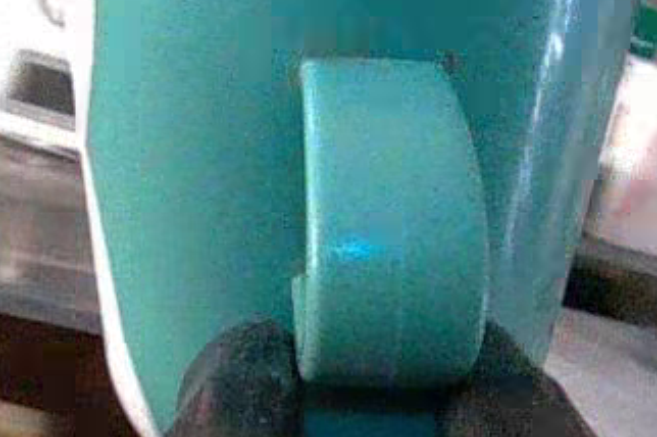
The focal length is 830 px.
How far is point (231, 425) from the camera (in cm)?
7.0
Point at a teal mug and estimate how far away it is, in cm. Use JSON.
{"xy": [333, 127], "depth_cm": 7.7}
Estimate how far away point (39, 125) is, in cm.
85.7
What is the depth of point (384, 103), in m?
0.08
